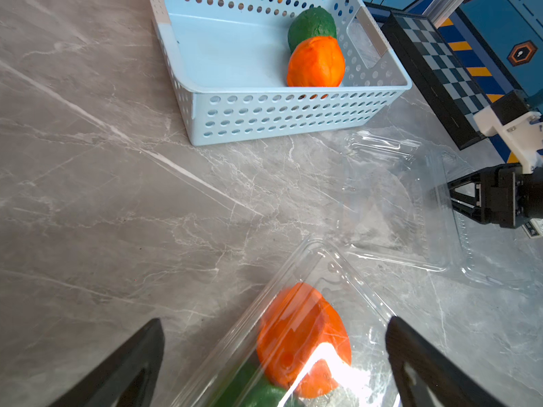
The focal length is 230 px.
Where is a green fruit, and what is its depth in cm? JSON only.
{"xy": [314, 21], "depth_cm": 31.8}
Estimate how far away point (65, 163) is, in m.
0.192
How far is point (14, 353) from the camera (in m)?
0.143
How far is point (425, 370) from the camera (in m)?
0.073
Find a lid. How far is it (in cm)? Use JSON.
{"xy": [394, 224], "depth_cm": 31.2}
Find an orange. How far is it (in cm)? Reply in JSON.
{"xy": [316, 63], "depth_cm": 27.9}
